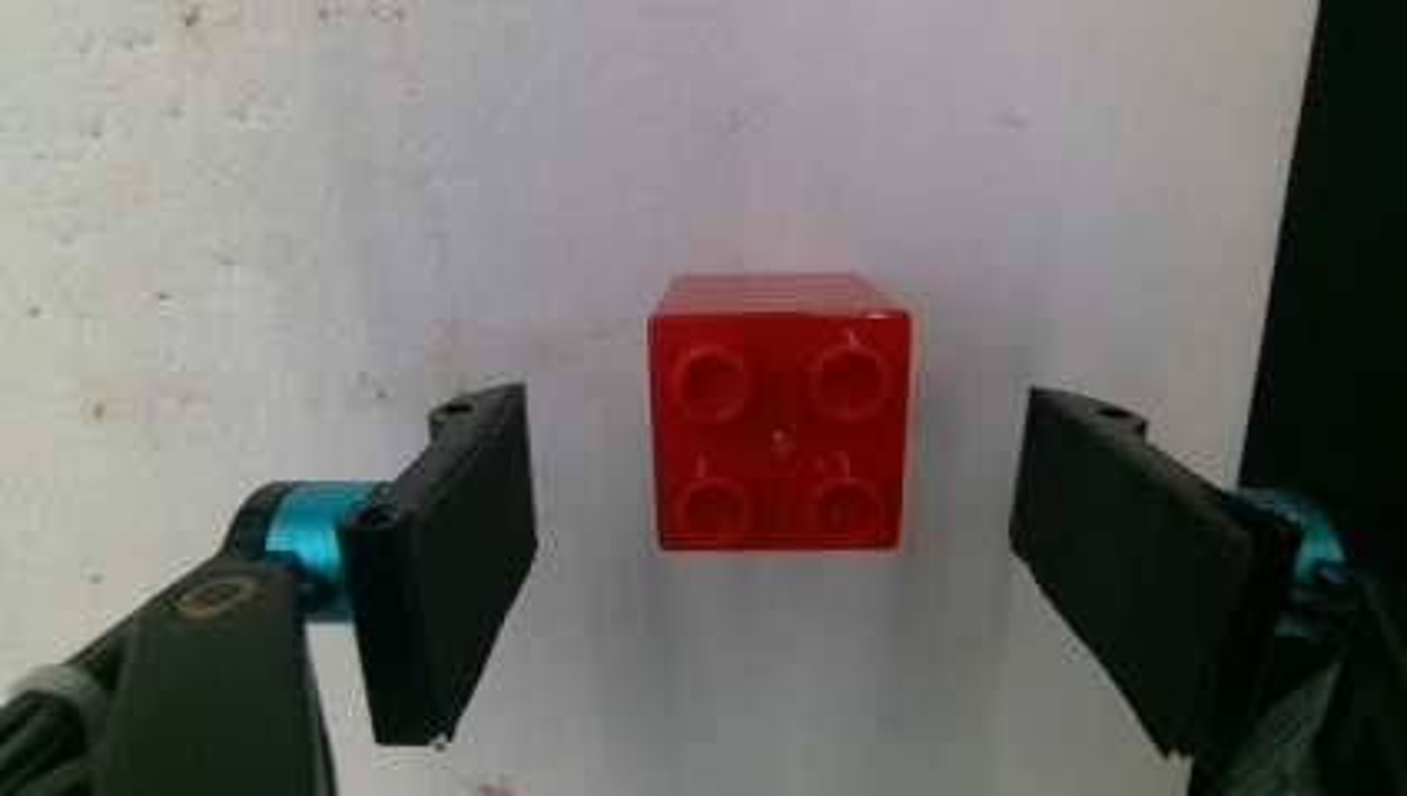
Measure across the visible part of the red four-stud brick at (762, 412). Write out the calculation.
True span ≈ 3.1 cm
Opposite edges: (652, 412), (907, 412)
Span in pixels = 907 - 652 = 255 px
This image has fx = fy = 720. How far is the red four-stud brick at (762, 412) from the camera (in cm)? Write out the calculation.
Depth = focal length * true span / span in pixels = 720 * 3.1 / 255 = 8.8 cm
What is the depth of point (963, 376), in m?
0.126
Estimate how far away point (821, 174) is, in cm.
11.9
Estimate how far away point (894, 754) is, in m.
0.145
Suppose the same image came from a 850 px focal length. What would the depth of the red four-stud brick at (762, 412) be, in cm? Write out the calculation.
Depth = focal length * true span / span in pixels = 850 * 3.1 / 255 = 10.3 cm
